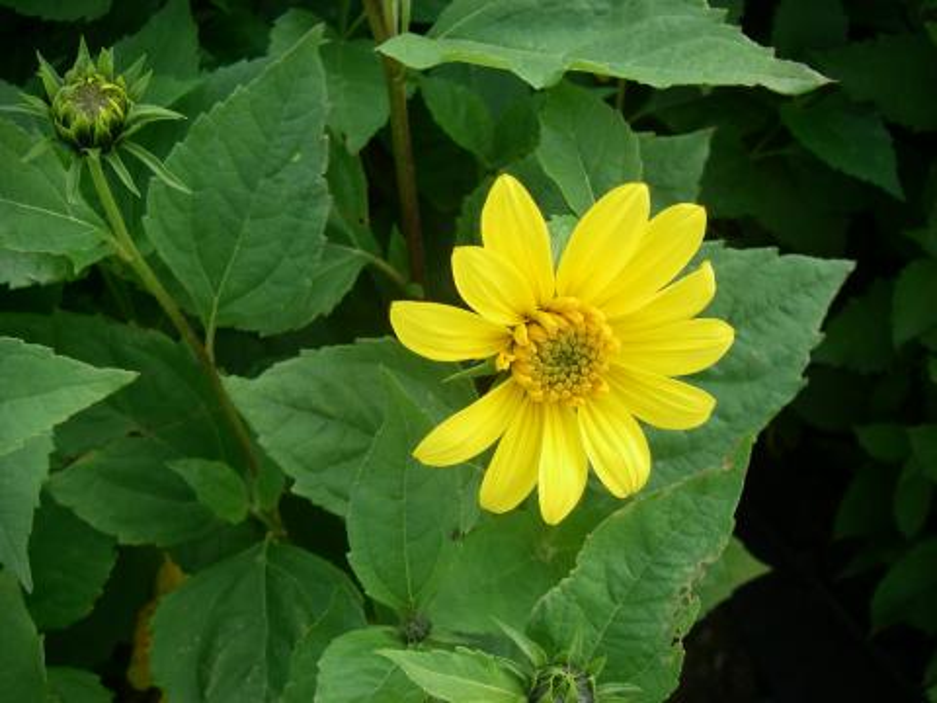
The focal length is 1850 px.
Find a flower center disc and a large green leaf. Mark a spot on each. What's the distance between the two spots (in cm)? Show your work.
Flower center disc: at (563, 352), depth: about 37.2 cm
Large green leaf: at (256, 206), depth: about 40.7 cm
Gap across the image: about 7.3 cm
Depth gap = 40.7 - 37.2 = 3.5 cm
Distance = sqrt(gap across the image^2 + depth gap^2) = sqrt(7.3^2 + 3.5^2) = 8.1 cm
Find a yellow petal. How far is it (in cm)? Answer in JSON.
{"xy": [518, 233], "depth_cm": 35.3}
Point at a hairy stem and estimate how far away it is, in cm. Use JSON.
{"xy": [170, 311], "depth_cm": 41.2}
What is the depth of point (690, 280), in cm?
36.2
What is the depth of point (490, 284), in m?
0.353
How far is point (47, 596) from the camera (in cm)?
43.9
